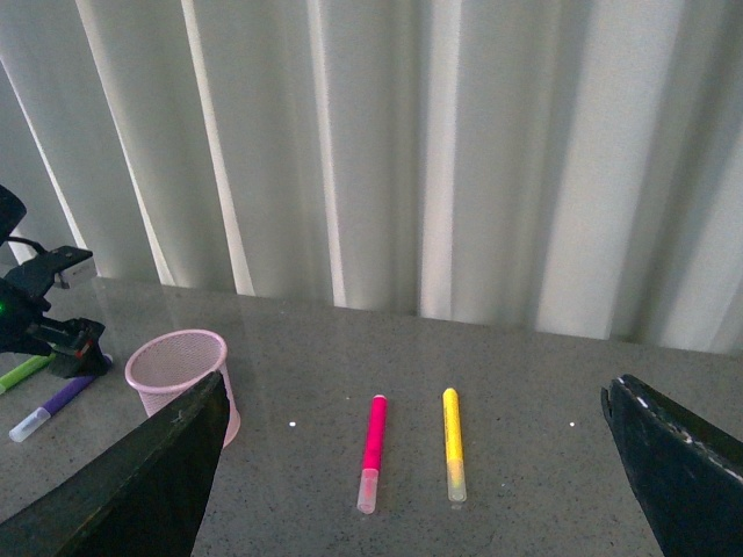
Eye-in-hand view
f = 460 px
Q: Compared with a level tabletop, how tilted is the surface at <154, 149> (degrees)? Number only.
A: 87
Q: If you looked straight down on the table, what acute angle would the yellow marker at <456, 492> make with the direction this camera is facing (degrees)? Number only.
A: 6
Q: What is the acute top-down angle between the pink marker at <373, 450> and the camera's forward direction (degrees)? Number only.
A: 7
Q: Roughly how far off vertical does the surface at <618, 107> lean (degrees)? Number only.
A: 2
